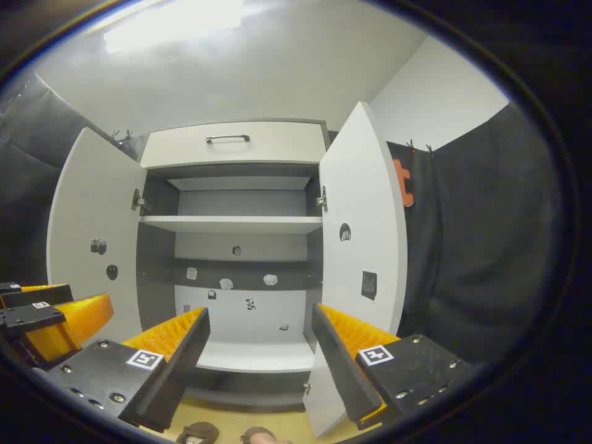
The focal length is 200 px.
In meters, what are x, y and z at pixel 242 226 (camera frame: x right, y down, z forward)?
(-0.145, 0.014, 0.517)

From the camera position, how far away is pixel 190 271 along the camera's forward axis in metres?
0.620

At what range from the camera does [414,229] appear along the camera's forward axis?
0.876 meters

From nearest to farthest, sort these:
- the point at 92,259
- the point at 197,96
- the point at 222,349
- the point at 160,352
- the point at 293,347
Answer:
the point at 160,352 < the point at 92,259 < the point at 222,349 < the point at 293,347 < the point at 197,96

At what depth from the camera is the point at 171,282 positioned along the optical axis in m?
0.574

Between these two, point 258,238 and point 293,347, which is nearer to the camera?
point 293,347

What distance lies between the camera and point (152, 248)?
1.534 feet

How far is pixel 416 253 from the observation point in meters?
0.854

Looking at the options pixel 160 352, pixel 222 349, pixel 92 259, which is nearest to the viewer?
pixel 160 352

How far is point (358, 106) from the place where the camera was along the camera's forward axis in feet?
0.844

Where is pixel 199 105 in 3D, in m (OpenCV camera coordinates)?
(-0.902, -1.376, 1.505)

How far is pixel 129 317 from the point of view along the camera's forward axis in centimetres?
29.2

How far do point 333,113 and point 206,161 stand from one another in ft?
7.684

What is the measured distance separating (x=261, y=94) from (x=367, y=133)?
2.009m

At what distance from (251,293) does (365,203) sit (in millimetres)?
547

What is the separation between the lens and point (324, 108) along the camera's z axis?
6.731 ft

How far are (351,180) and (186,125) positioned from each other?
0.502 metres

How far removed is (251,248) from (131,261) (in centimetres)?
41.0

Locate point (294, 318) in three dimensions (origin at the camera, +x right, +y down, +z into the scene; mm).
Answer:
(9, 399, 649)

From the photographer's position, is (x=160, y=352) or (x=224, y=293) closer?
(x=160, y=352)

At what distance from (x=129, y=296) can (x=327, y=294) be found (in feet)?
1.528

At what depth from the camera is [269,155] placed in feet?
1.552

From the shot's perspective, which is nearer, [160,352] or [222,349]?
[160,352]
